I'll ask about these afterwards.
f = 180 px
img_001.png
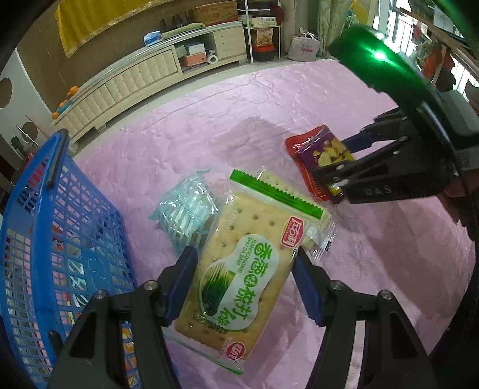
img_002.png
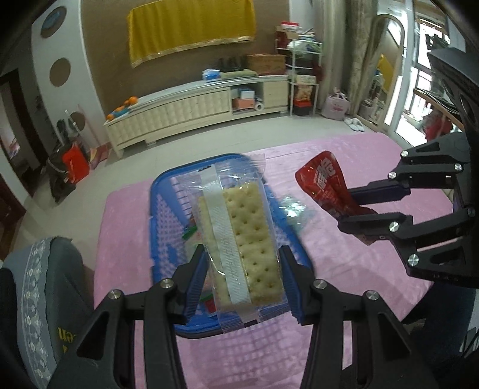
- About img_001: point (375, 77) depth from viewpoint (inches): 3.2
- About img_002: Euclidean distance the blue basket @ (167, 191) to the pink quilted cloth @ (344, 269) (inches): 14.1
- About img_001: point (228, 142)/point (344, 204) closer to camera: point (344, 204)
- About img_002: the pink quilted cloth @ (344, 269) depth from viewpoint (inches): 11.5
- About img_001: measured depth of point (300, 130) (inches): 9.0
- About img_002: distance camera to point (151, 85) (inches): 53.1
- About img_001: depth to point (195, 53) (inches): 40.8
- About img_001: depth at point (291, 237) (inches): 4.2
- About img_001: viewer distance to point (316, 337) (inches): 4.7
